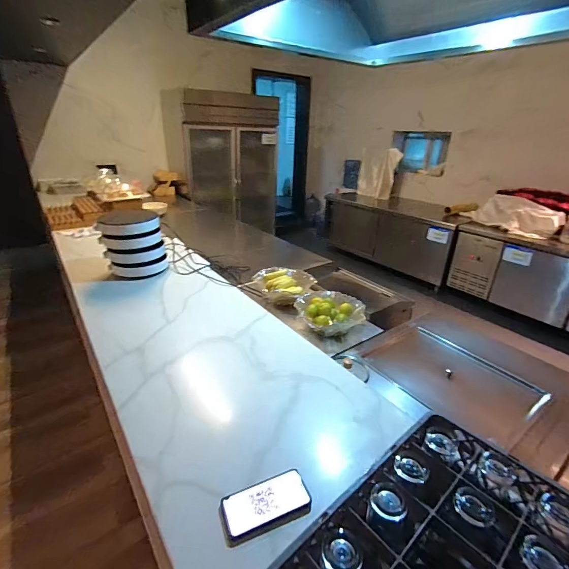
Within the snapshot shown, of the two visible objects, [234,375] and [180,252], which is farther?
[180,252]

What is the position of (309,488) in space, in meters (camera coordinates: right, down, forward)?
(0.051, 0.414, 0.670)

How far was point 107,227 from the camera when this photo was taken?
1.55 meters

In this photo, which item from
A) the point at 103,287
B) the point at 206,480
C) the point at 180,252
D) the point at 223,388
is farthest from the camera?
the point at 180,252

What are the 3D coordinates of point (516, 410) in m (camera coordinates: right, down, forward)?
(0.753, 0.410, 1.073)

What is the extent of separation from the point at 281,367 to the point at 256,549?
481 mm

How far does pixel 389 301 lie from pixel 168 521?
1.41 meters

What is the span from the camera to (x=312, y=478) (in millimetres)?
687

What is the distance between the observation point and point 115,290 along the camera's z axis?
154.8 centimetres

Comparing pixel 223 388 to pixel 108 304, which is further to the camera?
pixel 108 304

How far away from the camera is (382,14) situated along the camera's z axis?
5.366 feet

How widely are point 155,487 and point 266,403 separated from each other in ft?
1.02

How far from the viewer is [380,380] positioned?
3.746 feet

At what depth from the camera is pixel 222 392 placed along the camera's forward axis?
89.9cm

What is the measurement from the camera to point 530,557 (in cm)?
45.2

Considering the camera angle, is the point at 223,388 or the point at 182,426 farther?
the point at 223,388

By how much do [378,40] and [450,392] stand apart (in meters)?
1.74

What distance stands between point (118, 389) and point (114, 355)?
163mm

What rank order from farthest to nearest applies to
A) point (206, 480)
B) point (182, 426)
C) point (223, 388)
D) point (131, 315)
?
point (131, 315), point (223, 388), point (182, 426), point (206, 480)

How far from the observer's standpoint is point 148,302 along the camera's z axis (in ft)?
4.65

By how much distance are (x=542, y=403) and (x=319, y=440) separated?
845 millimetres

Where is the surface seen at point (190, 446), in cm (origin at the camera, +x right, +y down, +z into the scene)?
(-21.3, 36.5, 74.6)

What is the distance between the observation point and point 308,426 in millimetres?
804
